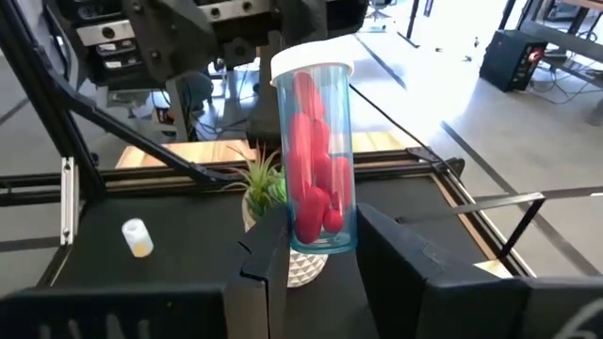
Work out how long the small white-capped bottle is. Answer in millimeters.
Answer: About 67 mm
